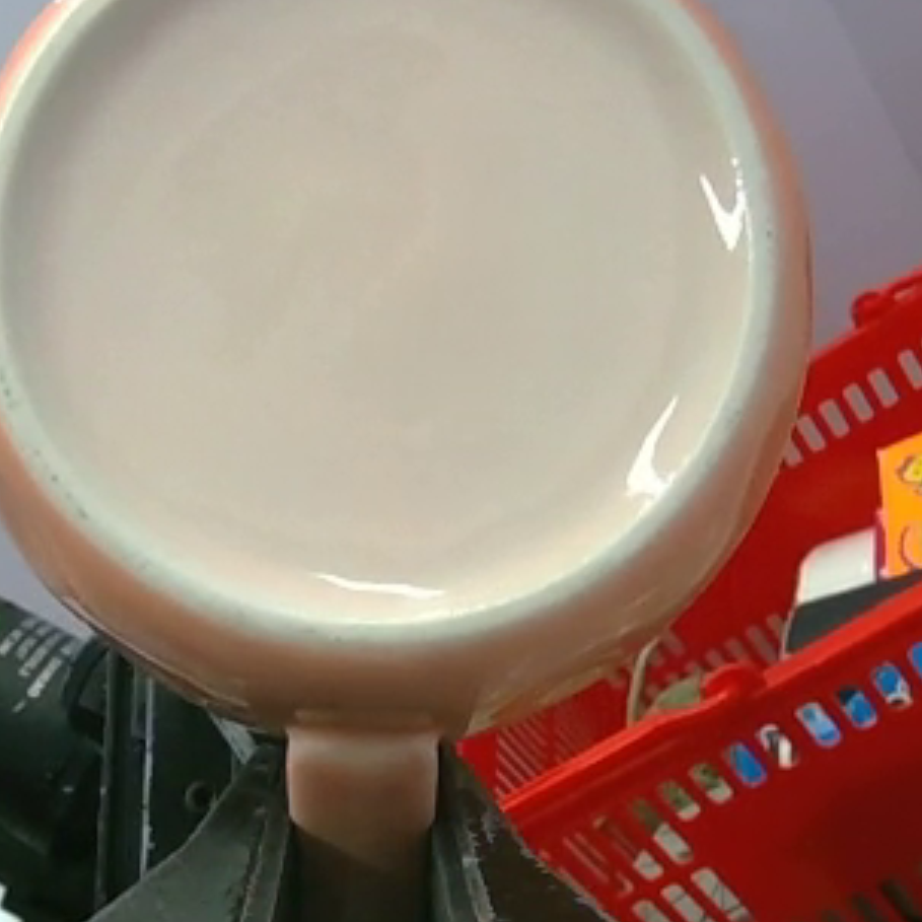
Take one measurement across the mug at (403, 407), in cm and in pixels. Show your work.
Real size: about 7.4 cm
Edge pixels: (72, 606), (793, 175)
Size in the image = sqrt((793 - 72)^2 + (606 - 175)^2) = 840 px
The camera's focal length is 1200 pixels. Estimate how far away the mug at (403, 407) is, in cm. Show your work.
Depth = focal length * real size / size in the image = 1200 * 7.4 / 840 = 10.6 cm
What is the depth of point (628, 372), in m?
0.103
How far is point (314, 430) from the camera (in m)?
0.101
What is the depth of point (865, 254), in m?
0.812
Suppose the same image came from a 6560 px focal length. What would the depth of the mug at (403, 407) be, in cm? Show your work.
Depth = focal length * real size / size in the image = 6560 * 7.4 / 840 = 57.8 cm
